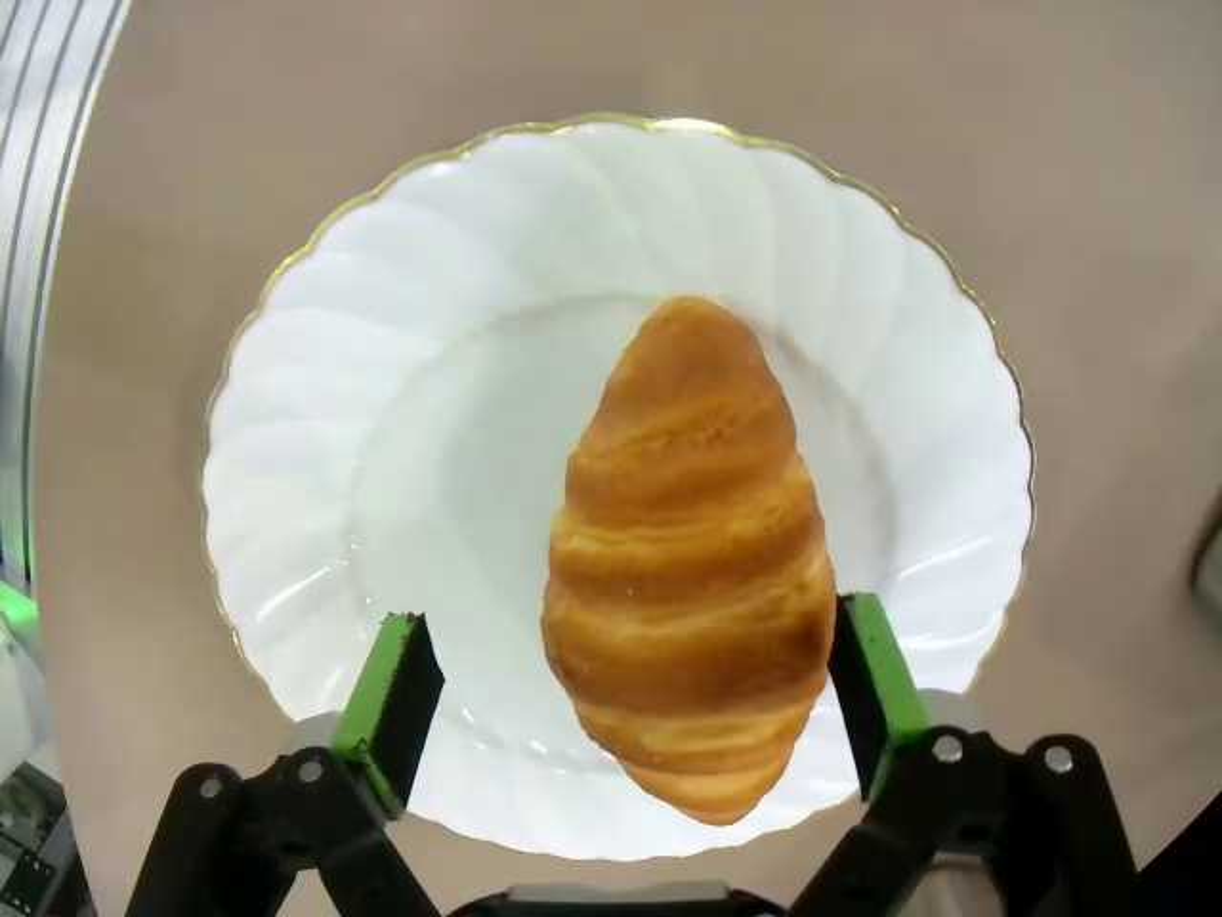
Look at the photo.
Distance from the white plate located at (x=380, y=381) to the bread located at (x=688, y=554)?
0.081 meters
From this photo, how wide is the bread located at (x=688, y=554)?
0.063 meters
